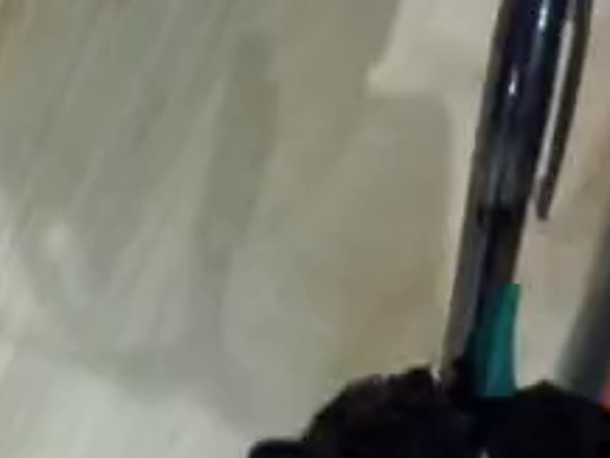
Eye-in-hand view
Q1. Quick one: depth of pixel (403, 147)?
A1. ~12.4 inches

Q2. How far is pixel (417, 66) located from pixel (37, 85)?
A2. ~4.3 inches

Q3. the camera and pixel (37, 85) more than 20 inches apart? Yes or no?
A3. no

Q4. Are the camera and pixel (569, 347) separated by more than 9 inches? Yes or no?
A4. yes

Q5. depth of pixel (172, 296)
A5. ~12.4 inches

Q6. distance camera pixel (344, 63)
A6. ~11.9 inches

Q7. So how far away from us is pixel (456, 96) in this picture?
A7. ~12.3 inches

